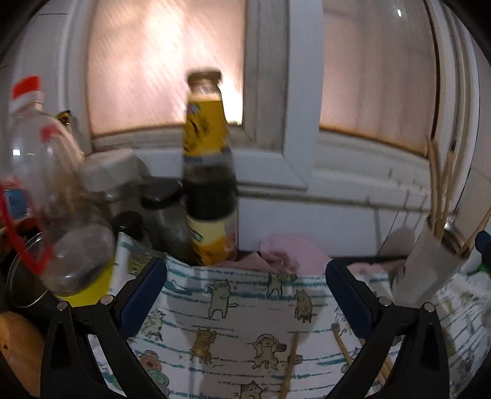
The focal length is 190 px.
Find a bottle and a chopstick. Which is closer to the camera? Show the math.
Bottle: at (210, 183), depth ≈ 17.5 cm
Chopstick: at (290, 363), depth ≈ 13.9 cm
Comparison: 13.9 < 17.5
Closer: chopstick
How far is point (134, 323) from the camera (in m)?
0.06
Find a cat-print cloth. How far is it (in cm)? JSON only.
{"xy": [215, 335], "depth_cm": 16.5}
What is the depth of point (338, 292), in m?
0.08
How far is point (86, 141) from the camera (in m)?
0.24
